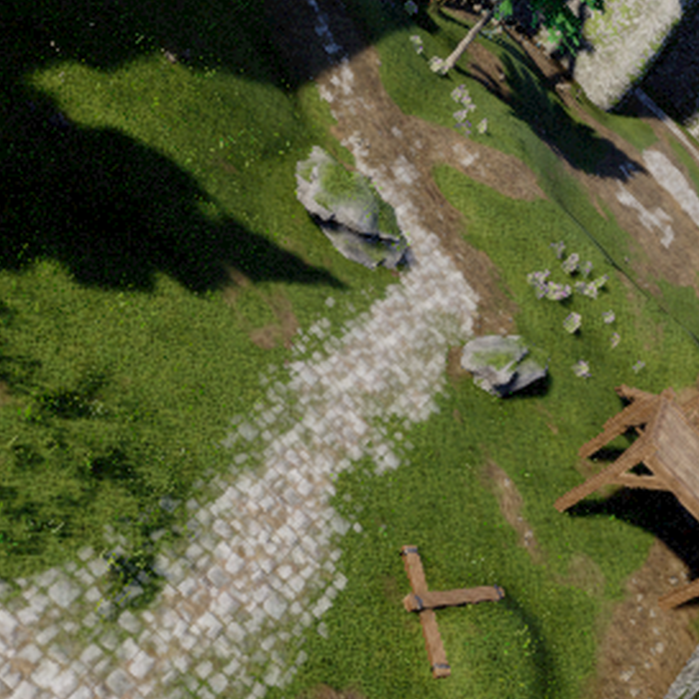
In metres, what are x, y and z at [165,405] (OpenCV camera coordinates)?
(-3.64, 1.21, 16.18)

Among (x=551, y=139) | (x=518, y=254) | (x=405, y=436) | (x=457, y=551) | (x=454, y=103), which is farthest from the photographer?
(x=551, y=139)

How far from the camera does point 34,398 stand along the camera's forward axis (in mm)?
14510

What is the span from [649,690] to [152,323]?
569 inches

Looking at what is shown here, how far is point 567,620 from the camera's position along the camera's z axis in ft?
63.5

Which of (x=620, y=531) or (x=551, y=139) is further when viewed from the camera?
(x=551, y=139)

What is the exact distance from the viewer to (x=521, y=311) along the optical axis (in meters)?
27.6

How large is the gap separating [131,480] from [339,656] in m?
5.07

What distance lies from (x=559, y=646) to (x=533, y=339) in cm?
1128

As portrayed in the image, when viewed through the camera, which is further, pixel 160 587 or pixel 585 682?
pixel 585 682

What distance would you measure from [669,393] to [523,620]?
7962 millimetres

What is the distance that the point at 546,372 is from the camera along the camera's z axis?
1034 inches

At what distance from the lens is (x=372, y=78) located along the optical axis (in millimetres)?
30258

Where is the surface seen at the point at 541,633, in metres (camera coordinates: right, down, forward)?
(4.49, 6.70, 18.36)

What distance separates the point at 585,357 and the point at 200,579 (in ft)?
60.2

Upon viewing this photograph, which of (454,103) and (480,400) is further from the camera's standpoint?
(454,103)

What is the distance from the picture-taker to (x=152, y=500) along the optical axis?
14.6m

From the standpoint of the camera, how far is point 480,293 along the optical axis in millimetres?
26936

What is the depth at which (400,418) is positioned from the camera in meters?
20.4

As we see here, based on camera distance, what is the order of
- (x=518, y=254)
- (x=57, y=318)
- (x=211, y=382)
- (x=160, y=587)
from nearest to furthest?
(x=160, y=587) → (x=57, y=318) → (x=211, y=382) → (x=518, y=254)

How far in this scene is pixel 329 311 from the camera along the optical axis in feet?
70.3

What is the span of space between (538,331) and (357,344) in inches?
345

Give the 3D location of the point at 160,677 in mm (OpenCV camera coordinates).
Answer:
(-3055, 5300, 12527)
